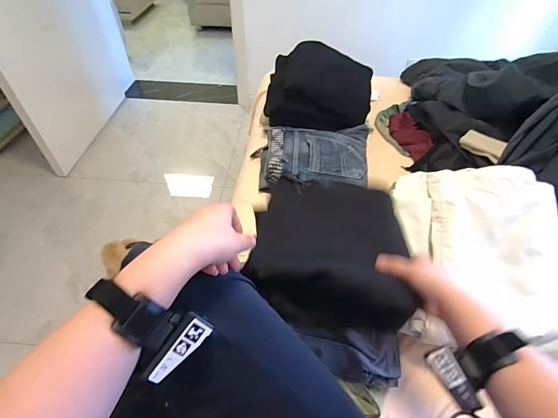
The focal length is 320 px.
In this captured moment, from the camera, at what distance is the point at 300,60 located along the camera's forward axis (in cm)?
107.9

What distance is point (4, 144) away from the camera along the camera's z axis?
1820mm

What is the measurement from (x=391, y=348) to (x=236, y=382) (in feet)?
1.182

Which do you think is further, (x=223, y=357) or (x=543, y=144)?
(x=543, y=144)

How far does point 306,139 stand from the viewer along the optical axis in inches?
38.84

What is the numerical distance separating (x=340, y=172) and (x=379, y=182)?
120 millimetres

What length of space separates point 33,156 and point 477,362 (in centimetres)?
211.4

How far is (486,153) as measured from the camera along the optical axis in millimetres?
891

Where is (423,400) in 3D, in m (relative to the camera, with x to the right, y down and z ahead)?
(0.263, 0.350, 0.583)

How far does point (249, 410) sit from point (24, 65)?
1665 millimetres

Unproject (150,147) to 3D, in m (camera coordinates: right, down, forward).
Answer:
(-0.720, -0.345, 1.828)

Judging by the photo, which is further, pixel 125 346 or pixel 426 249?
pixel 426 249

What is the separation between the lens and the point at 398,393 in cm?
58.5

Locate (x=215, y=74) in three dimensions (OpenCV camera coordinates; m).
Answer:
(-0.504, -1.082, 2.597)

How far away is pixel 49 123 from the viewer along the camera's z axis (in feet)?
5.057

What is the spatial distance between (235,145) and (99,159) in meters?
0.736

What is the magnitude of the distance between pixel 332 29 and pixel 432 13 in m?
0.644

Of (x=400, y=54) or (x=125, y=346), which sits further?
(x=400, y=54)

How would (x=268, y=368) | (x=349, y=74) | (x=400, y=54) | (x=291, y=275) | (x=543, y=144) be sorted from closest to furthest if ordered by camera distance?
(x=268, y=368) < (x=291, y=275) < (x=543, y=144) < (x=349, y=74) < (x=400, y=54)

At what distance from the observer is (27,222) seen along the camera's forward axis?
1.492 meters

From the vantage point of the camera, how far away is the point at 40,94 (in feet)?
4.796

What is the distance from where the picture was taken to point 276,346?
0.374 m

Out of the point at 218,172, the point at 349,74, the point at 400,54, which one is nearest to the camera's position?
the point at 349,74
